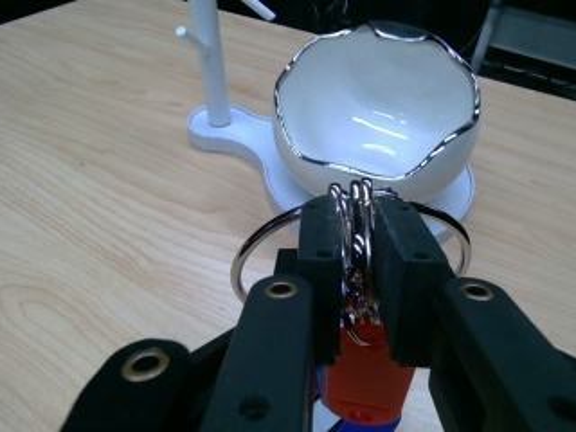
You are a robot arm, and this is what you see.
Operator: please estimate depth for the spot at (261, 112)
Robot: ~40.1 centimeters
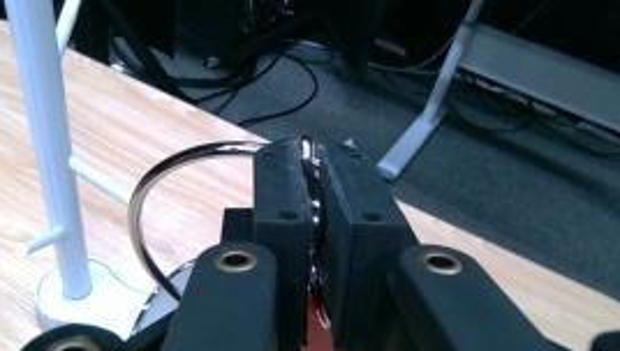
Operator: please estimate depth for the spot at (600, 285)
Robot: ~138.4 centimeters
